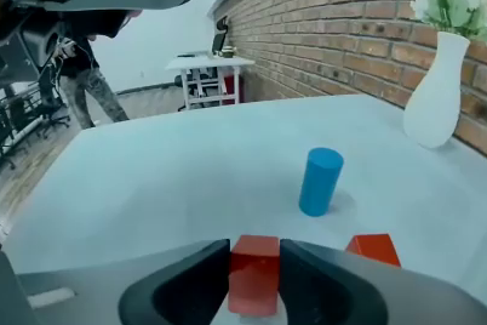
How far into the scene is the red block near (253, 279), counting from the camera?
10.1 centimetres
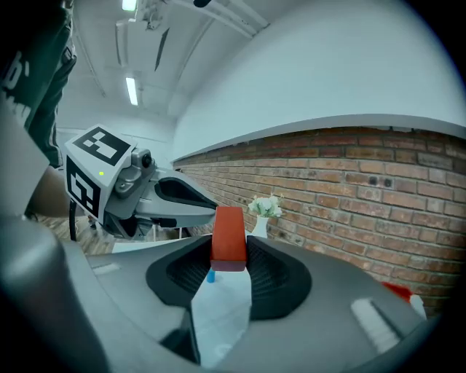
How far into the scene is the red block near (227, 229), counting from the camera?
10.2 centimetres
